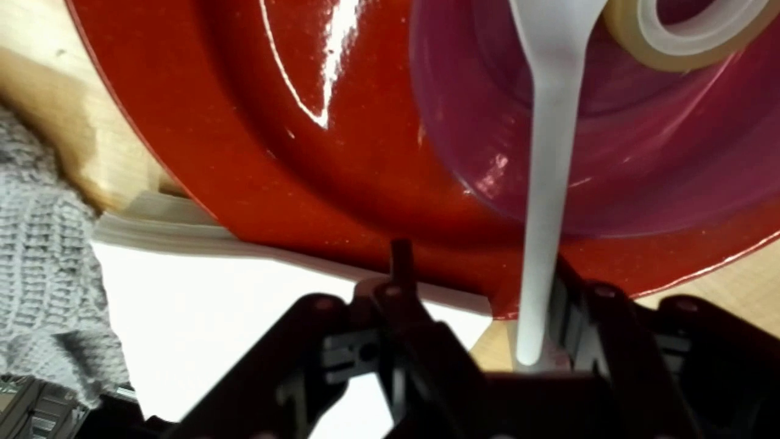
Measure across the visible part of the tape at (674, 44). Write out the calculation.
Actual size ≈ 3.8 cm
Edges: (613, 36), (755, 36)
Size in the image = 755 - 613 = 142 px
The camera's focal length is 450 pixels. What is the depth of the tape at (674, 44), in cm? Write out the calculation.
Distance = focal length × actual size / size in the image = 450 × 3.8 / 142 = 12.0 cm
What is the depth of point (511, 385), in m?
0.09
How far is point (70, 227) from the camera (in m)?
0.22
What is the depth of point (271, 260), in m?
0.18
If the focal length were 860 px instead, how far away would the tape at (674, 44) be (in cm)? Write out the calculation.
Distance = focal length × actual size / size in the image = 860 × 3.8 / 142 = 23.0 cm
